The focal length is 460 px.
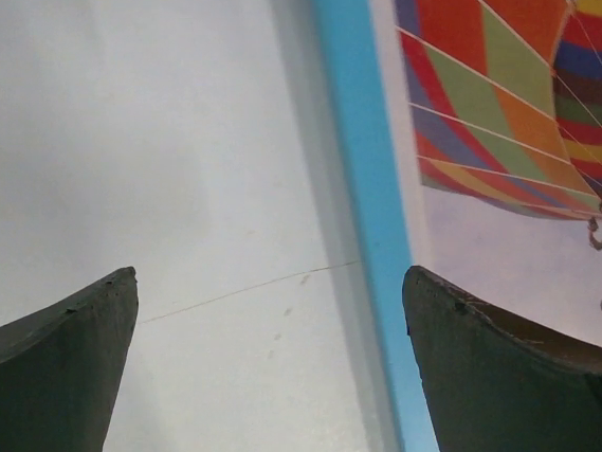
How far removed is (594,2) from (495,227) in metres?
0.10

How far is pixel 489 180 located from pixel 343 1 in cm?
10.5

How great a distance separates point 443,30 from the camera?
19.6 cm

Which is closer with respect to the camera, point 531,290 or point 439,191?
point 439,191

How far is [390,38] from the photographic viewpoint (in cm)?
19.4

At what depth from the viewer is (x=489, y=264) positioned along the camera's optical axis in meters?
0.23

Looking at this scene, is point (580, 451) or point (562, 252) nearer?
point (580, 451)

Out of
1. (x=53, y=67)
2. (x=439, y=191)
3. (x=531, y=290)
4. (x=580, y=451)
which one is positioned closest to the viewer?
(x=580, y=451)

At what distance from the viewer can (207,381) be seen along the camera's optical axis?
0.24 metres

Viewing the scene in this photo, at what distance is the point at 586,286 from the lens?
24.4 cm

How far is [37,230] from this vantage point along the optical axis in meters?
0.21

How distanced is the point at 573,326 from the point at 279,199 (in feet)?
0.56

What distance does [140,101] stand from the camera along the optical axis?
0.20 m

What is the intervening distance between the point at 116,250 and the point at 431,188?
0.15m

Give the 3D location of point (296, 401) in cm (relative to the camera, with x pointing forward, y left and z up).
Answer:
(25.2, 0.3, -9.7)

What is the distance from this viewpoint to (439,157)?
212 mm

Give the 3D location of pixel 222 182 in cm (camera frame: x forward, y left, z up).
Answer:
(21.2, 3.7, 2.0)

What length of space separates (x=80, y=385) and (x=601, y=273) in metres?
0.25

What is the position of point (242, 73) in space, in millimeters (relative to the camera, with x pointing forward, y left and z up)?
(199, 26, 67)

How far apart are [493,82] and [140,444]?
0.26 metres

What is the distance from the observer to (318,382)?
250 mm

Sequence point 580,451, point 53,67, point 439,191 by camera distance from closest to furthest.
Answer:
point 580,451 < point 53,67 < point 439,191
